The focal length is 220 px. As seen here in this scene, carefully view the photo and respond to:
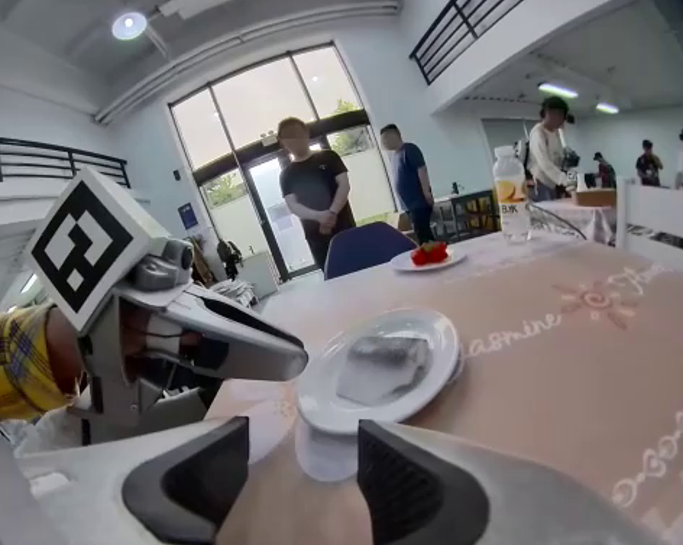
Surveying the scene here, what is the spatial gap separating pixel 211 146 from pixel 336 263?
4.333 meters

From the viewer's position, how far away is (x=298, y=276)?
4.286 metres

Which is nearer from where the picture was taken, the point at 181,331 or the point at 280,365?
the point at 181,331

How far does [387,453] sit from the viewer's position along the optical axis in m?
0.061

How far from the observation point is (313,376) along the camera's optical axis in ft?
0.594

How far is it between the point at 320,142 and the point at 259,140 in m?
1.126

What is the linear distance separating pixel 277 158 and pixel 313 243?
3.283 m

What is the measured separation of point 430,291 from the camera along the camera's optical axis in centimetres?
32.0

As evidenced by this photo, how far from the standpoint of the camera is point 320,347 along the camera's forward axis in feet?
0.821

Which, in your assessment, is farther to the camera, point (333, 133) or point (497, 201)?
point (333, 133)

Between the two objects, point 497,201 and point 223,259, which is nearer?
point 497,201

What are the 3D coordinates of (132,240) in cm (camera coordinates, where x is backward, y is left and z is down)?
(-7.5, 9.5, -1.9)

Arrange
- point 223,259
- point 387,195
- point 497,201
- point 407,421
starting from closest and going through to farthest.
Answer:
point 407,421 < point 497,201 < point 223,259 < point 387,195

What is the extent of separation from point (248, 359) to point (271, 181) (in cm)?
444.1

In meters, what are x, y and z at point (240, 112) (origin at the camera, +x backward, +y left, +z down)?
(-3.527, 1.759, -3.149)

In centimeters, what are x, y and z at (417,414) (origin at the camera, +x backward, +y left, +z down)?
(-13.4, -5.7, 9.7)

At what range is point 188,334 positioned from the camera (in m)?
0.096

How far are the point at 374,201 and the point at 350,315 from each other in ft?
13.695

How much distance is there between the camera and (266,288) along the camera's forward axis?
3.862 metres

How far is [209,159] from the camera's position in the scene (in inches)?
142.42

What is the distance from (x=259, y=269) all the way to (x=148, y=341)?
3.958 m

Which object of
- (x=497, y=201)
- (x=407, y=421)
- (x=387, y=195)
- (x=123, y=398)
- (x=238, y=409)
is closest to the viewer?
(x=123, y=398)

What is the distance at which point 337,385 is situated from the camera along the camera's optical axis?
0.168 m
